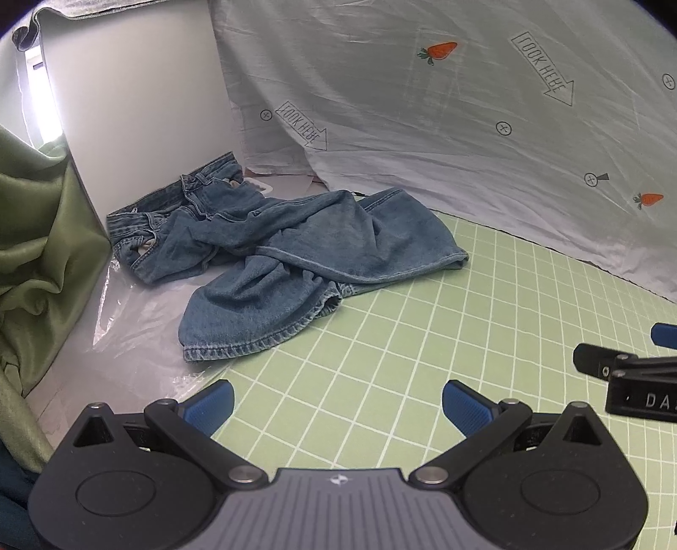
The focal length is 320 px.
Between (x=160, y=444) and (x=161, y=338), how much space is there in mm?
346

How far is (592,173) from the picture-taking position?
0.38 metres

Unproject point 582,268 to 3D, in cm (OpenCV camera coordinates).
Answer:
(44.7, -7.2, 44.7)

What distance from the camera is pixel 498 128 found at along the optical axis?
0.44 meters

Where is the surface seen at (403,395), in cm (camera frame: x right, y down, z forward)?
(6.6, 8.9, 30.9)

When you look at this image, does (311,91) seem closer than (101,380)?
No

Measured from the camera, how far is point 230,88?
1.859ft

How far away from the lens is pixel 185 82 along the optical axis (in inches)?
18.33

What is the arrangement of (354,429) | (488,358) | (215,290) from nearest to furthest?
1. (354,429)
2. (488,358)
3. (215,290)

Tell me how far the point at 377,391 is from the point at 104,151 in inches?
22.27

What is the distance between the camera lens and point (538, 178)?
1.509 feet

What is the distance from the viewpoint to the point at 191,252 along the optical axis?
17.41 inches

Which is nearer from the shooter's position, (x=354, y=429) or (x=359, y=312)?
(x=354, y=429)

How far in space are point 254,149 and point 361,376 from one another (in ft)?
2.06

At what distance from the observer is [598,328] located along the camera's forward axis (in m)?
0.35

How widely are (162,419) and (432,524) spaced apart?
0.07 metres

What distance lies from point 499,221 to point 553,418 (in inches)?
21.25

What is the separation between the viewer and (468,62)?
366 millimetres

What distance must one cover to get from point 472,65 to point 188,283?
57.9 centimetres

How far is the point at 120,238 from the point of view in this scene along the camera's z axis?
0.43m

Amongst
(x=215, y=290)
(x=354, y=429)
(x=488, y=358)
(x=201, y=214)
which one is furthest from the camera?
(x=201, y=214)

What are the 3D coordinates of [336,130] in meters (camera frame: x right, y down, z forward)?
(-0.004, -0.373, 0.587)
